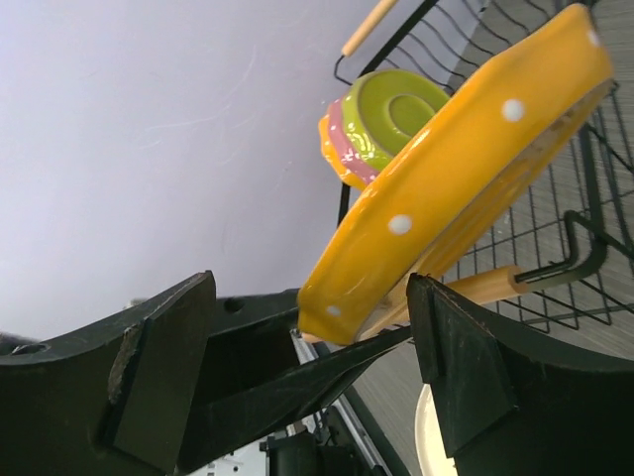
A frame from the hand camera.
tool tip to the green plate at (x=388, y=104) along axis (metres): 0.394
